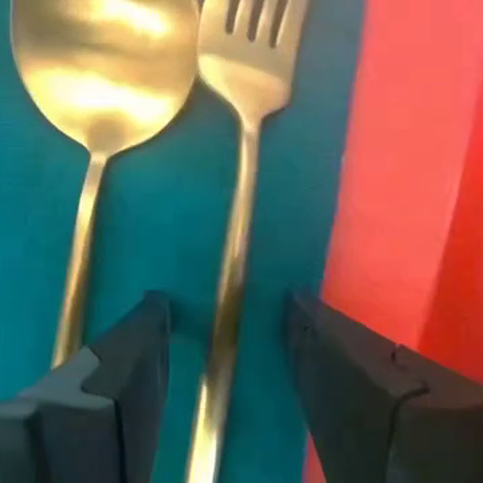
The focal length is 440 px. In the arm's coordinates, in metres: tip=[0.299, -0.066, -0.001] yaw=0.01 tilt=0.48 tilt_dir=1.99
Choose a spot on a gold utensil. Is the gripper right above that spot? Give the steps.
Gold utensil: pixel (103, 51)
Spot straight below the gripper: (238, 314)
Gap right in the image ≈ -0.033 m
Gap up in the image ≈ 0.067 m
Image right, in the arm's axes = (cos(yaw), sin(yaw)) = (cos(0.01), sin(0.01)) = (1.000, 0.010)
Image up, in the arm's axes = (-sin(yaw), cos(yaw)) = (-0.010, 1.000)
Move = gap right × image right + gap up × image up = -0.033 × (1.000, 0.010) + 0.067 × (-0.010, 1.000) = (-0.034, 0.067) m
Target = tip + move = (0.299, -0.066) + (-0.034, 0.067) = (0.265, 0.001) m
Length of the move = √((-0.034)² + 0.067²) = 0.075 m
Lined up (within 0.02 m)? 0.075 ≥ 0.02, so no
